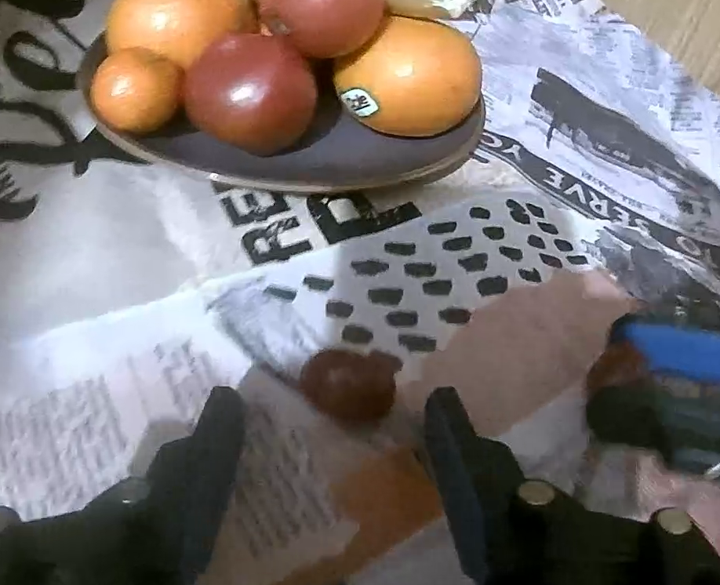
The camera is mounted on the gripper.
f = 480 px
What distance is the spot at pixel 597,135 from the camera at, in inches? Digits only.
10.6
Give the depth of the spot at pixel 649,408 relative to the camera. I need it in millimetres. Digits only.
99
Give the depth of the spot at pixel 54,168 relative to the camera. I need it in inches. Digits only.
6.3
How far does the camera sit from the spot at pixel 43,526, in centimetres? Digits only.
6.5
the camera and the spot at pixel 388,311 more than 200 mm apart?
No.
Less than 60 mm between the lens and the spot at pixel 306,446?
No.
